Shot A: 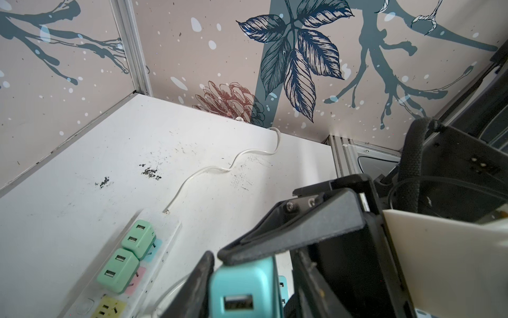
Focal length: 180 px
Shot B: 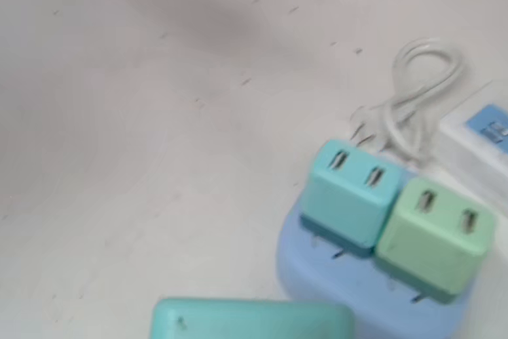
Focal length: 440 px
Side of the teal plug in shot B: right.
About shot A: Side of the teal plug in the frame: left.
